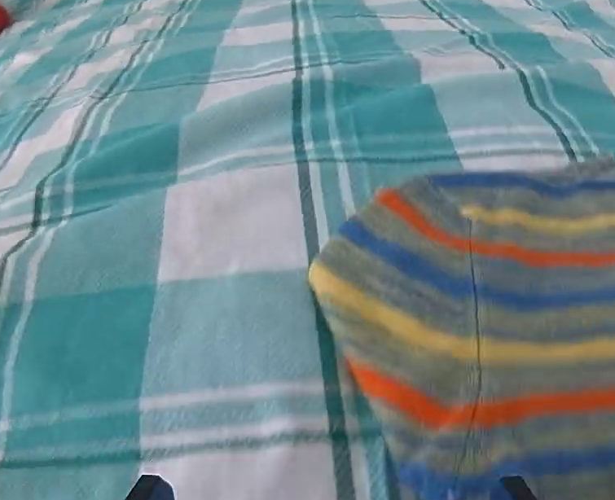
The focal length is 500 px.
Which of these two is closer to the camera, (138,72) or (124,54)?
(138,72)

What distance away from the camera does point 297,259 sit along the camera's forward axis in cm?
23.8

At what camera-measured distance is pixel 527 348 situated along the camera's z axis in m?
0.175

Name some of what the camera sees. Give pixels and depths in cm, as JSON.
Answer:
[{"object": "teal plaid bedspread", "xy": [90, 316], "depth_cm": 22.4}, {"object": "striped garment", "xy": [588, 347], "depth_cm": 17.4}]

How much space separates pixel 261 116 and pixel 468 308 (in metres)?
0.202

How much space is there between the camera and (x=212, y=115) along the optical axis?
1.091ft

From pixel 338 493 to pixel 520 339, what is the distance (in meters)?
0.090

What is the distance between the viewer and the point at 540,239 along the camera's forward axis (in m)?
0.222

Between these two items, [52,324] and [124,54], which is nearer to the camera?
[52,324]

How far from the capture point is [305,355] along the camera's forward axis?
19.9 centimetres

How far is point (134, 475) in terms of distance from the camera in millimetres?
166

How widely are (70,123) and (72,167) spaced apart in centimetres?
9.2

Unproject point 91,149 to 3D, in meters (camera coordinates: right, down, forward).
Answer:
(-0.153, -0.077, 0.334)

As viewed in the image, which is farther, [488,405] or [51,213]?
[51,213]

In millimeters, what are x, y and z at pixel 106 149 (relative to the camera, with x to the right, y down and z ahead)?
(-136, -73, 321)

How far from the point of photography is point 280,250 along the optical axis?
0.243 metres

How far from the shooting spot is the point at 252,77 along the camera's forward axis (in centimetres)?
39.9

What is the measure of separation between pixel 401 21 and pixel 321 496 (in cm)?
51.7
